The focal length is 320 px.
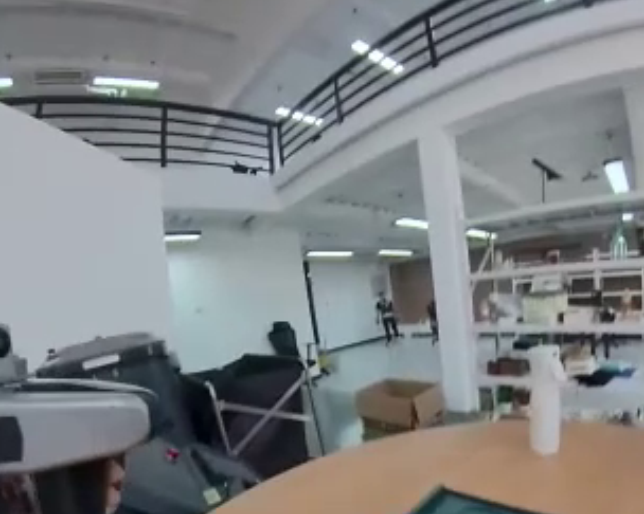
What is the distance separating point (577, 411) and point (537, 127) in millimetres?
2771

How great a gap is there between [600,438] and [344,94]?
4.126 m

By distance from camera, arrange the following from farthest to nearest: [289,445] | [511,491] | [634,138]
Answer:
[634,138] → [289,445] → [511,491]

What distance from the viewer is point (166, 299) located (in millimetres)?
2073

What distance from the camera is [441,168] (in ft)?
8.039

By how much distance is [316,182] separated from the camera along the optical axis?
147.88 inches

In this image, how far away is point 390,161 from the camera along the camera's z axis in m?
3.122

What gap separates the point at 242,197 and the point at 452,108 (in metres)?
2.677

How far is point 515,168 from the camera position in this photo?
3724mm

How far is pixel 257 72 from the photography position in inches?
208.93

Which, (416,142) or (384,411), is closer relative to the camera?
(384,411)

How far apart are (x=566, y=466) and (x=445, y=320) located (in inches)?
84.46

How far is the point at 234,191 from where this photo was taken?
13.636 ft

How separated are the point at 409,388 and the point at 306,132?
133.88 inches

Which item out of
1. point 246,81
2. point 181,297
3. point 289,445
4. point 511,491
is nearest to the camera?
point 511,491

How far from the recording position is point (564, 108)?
2397 millimetres

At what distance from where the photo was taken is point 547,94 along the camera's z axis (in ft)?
6.027

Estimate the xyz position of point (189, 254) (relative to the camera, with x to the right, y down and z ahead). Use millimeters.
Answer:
(-1839, -80, 4663)

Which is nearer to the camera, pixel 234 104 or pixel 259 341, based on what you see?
pixel 259 341

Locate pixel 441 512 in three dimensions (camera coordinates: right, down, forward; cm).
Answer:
(11.3, 26.7, 24.8)

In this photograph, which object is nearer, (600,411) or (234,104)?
(600,411)

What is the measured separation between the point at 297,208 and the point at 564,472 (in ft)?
13.776

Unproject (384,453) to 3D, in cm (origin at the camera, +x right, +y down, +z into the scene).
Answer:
(10.9, 39.3, 55.6)
